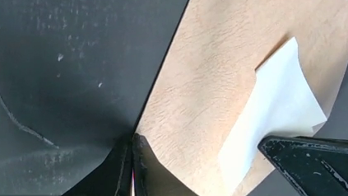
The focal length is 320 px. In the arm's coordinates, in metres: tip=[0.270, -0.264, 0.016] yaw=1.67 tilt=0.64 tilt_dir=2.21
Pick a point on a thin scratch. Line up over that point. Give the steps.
Thin scratch: pixel (16, 121)
Spot straight below the gripper: (129, 140)
Offset right in the picture ≈ -0.046 m
Offset up in the picture ≈ 0.029 m
Picture right, in the arm's axes = (cos(yaw), sin(yaw)) = (cos(1.67), sin(1.67)) = (-0.099, 0.995)
Picture up, in the arm's axes = (-sin(yaw), cos(yaw)) = (-0.995, -0.099)
Move = offset right × picture right + offset up × picture up = -0.046 × (-0.099, 0.995) + 0.029 × (-0.995, -0.099) = (-0.024, -0.049) m
Goal = tip + move = (0.270, -0.264) + (-0.024, -0.049) = (0.246, -0.313) m
Distance to move = √((-0.024)² + (-0.049)²) = 0.055 m
Lined up already (within 0.02 m)? 0.055 ≥ 0.02, so no
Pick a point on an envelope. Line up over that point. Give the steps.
Envelope: pixel (233, 44)
Spot straight below the gripper: (129, 140)
Offset right in the picture ≈ 0.058 m
Offset up in the picture ≈ 0.036 m
Picture right, in the arm's axes = (cos(yaw), sin(yaw)) = (cos(1.67), sin(1.67)) = (-0.099, 0.995)
Picture up, in the arm's axes = (-sin(yaw), cos(yaw)) = (-0.995, -0.099)
Move = offset right × picture right + offset up × picture up = 0.058 × (-0.099, 0.995) + 0.036 × (-0.995, -0.099) = (-0.042, 0.054) m
Goal = tip + move = (0.270, -0.264) + (-0.042, 0.054) = (0.228, -0.210) m
Distance to move = √((-0.042)² + 0.054²) = 0.068 m
Lined up already (within 0.02 m)? 0.068 ≥ 0.02, so no
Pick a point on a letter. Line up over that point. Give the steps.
Letter: pixel (270, 110)
Spot straight below the gripper: (129, 140)
Offset right in the picture ≈ 0.101 m
Offset up in the picture ≈ -0.017 m (measured in the arm's xy plane; from this camera angle, the point appears above the landing spot)
Picture right, in the arm's axes = (cos(yaw), sin(yaw)) = (cos(1.67), sin(1.67)) = (-0.099, 0.995)
Picture up, in the arm's axes = (-sin(yaw), cos(yaw)) = (-0.995, -0.099)
Move = offset right × picture right + offset up × picture up = 0.101 × (-0.099, 0.995) + (-0.017) × (-0.995, -0.099) = (0.007, 0.102) m
Goal = tip + move = (0.270, -0.264) + (0.007, 0.102) = (0.277, -0.162) m
Distance to move = √(0.007² + 0.102²) = 0.102 m
Lined up already (within 0.02 m)? 0.102 ≥ 0.02, so no
